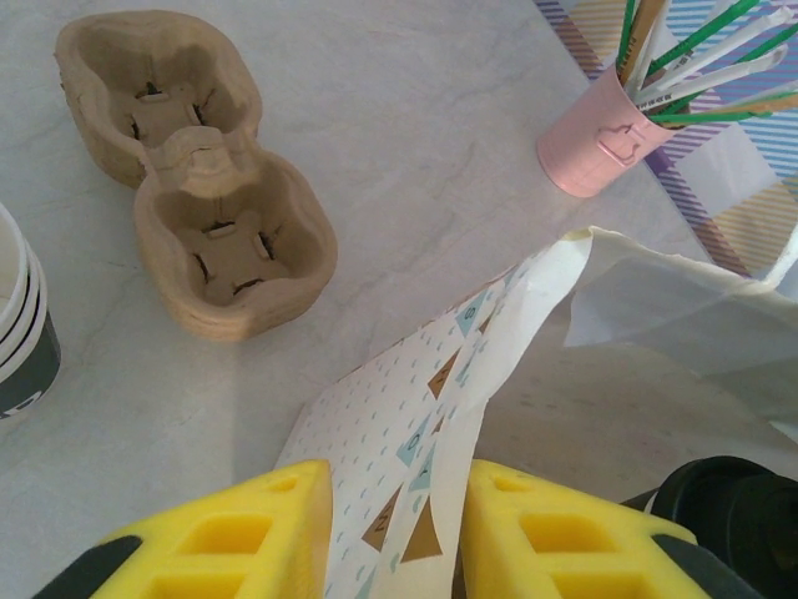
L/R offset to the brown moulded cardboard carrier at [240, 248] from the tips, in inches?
4.0 inches to the left.
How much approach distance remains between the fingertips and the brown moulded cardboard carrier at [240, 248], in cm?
Approx. 23.8 centimetres.
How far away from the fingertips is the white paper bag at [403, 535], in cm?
Approx. 0.9 centimetres.
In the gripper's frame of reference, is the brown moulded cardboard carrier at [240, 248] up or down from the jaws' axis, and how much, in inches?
1.5 inches down.
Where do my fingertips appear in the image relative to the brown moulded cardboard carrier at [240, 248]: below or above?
Below.
